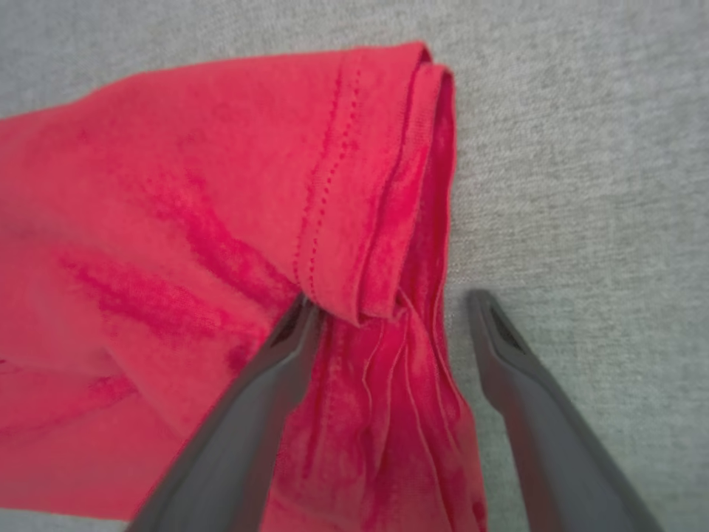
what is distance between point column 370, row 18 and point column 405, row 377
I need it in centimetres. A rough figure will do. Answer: 9 centimetres
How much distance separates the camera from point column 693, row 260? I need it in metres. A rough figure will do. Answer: 0.07 metres
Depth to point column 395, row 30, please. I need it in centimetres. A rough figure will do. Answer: 9 centimetres
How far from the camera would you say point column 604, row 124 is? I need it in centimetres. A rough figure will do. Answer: 8 centimetres
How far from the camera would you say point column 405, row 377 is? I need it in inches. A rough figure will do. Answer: 4 inches
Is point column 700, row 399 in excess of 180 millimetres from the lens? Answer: No
